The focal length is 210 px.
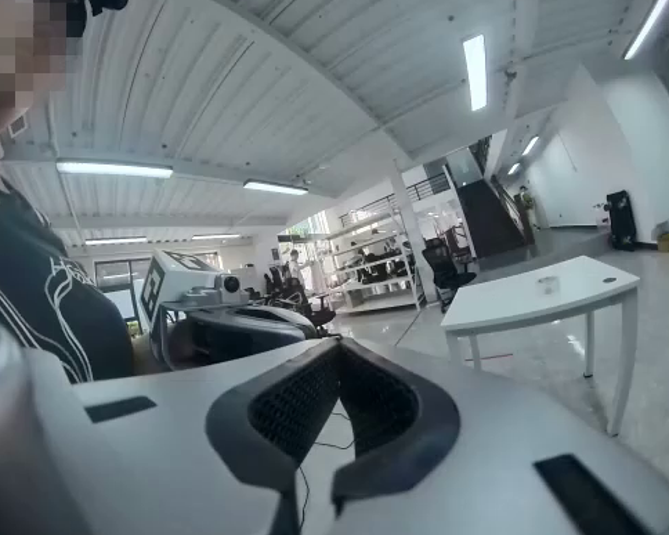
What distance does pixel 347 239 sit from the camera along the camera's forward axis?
5050mm

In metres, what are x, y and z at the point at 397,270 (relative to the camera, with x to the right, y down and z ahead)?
(1.403, 0.081, 4.565)

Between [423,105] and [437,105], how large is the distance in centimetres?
37.0

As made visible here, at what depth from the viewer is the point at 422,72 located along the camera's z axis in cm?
177.2

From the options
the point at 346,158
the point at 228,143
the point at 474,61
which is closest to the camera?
the point at 474,61

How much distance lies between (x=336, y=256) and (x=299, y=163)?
2390 millimetres

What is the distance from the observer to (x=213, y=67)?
3.979 ft

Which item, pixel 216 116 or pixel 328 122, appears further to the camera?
pixel 328 122

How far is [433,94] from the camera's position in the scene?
2207 millimetres

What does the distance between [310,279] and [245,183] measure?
2906 millimetres

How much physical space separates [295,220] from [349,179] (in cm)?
177.4

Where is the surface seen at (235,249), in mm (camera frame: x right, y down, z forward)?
(-2805, -459, 5625)

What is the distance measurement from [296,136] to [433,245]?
117.56 inches

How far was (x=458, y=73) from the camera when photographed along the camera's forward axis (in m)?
1.794

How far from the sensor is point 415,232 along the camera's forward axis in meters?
4.226

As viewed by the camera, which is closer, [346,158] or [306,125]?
[306,125]

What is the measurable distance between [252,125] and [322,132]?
105.2cm

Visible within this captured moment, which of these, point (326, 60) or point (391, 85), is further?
point (391, 85)

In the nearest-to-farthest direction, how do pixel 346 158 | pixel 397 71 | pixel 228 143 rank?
pixel 397 71 → pixel 228 143 → pixel 346 158

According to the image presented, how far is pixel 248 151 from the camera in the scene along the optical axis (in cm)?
268.0

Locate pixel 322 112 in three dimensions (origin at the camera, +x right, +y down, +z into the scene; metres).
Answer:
(-0.173, -2.010, 2.272)

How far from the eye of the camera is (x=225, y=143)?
92.50 inches

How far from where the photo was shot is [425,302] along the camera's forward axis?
4341 mm
